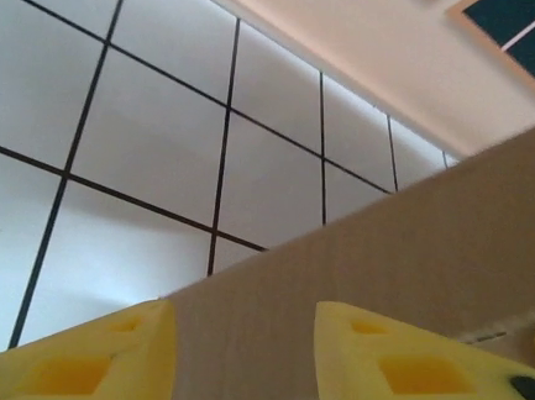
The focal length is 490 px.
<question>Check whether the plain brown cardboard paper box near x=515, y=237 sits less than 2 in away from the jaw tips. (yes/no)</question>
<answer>no</answer>
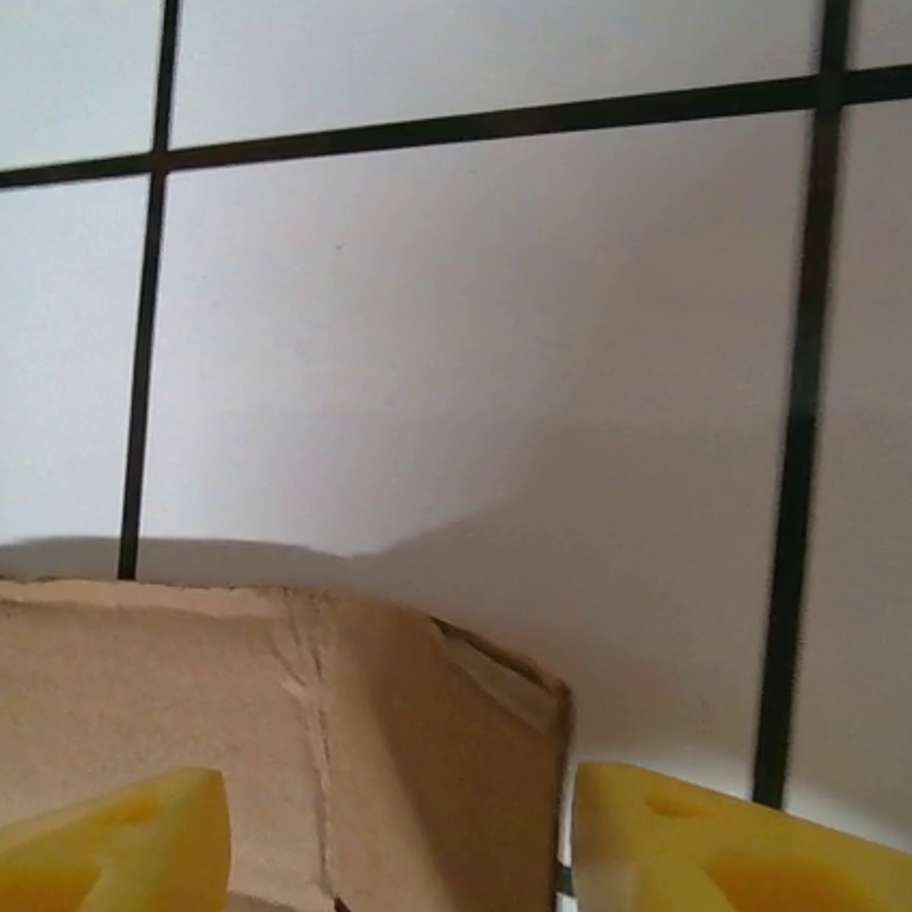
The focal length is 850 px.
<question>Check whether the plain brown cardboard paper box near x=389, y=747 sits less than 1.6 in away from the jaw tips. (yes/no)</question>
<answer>yes</answer>
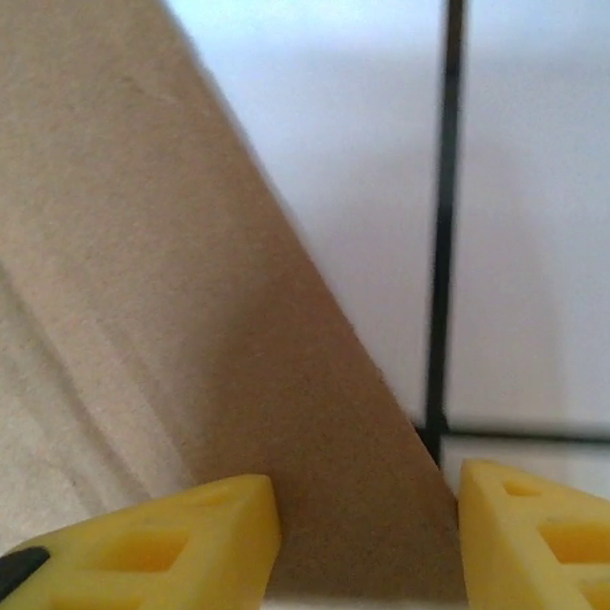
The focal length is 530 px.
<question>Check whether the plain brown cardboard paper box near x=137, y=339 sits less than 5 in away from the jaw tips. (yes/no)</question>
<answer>yes</answer>
